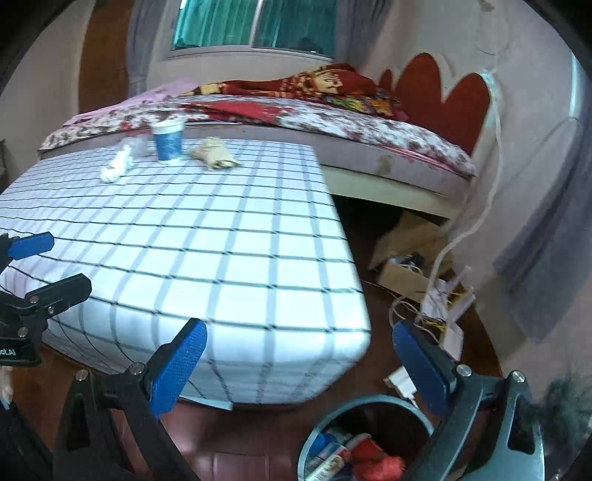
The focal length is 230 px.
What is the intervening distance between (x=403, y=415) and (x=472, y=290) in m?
0.587

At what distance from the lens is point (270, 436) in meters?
0.405

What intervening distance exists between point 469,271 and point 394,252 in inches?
14.20

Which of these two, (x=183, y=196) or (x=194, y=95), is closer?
(x=183, y=196)

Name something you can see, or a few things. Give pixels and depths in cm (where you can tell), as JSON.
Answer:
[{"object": "crumpled white tissue", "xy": [118, 165], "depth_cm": 30.5}, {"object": "grey curtain", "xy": [548, 266]}, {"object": "cardboard box", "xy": [407, 259]}, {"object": "tan crumpled wrapper", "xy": [215, 154], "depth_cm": 34.7}, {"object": "white power strip", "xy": [403, 381], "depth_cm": 49.8}, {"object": "bed", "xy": [333, 126], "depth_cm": 58.9}]

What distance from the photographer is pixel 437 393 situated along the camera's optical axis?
0.060m

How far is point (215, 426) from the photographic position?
1.303ft

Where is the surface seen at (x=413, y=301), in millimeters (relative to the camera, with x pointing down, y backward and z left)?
(178, -785, -447)

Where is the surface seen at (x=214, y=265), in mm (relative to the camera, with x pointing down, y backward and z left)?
(9, -198, 76)

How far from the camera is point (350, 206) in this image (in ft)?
3.710

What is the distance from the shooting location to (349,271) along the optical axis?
0.701 ft

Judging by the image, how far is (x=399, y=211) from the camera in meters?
0.951

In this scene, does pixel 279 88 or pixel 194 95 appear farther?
pixel 279 88

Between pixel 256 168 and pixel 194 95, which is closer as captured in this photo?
pixel 256 168

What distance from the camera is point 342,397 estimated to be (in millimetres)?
503

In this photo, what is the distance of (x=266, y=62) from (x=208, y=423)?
2.298 m

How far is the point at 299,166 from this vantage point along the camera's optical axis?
16.36 inches

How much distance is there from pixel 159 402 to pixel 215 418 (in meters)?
0.509
